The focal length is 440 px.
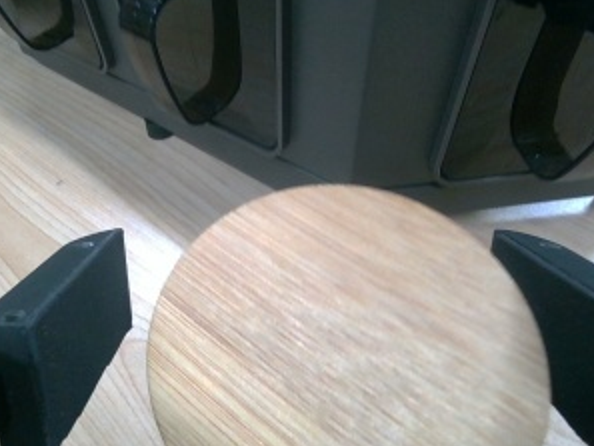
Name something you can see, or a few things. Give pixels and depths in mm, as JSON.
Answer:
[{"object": "round wooden lid", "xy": [347, 329], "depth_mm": 79}]

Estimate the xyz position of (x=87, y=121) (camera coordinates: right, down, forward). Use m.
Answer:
(-0.120, -0.058, 0.240)

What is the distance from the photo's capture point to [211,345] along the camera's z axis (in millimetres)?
77

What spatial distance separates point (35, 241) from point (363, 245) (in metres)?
0.17

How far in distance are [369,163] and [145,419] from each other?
11.6cm

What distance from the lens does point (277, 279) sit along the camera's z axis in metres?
0.08

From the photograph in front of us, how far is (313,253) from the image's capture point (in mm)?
86

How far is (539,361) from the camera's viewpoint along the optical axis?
0.06 metres

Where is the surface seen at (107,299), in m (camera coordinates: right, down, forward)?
(-0.037, 0.015, 0.082)

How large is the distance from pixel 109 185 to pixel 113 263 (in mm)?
139

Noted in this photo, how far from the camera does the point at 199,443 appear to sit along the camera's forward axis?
0.06 meters

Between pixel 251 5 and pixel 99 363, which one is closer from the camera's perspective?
pixel 99 363

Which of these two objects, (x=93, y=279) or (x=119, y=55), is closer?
(x=93, y=279)

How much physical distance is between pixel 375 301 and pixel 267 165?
0.380 feet

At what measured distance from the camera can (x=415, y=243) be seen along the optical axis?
0.244 ft

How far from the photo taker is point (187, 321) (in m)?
0.07

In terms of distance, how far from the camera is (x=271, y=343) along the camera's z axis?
77mm

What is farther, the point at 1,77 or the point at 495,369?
the point at 1,77
